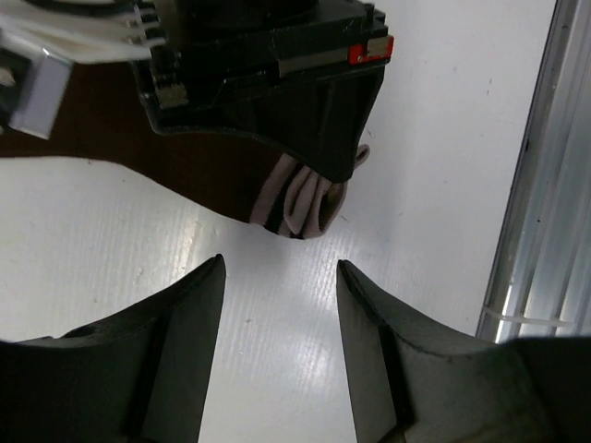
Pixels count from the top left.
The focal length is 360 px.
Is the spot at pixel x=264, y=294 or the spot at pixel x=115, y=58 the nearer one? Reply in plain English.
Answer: Pretty sure it's the spot at pixel x=115, y=58.
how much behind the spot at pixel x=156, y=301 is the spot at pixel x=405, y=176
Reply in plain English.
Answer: The spot at pixel x=405, y=176 sits 5.9 in further back.
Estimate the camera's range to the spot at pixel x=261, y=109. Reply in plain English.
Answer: 6.2 in.
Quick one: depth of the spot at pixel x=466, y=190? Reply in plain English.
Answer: Around 9.9 in.
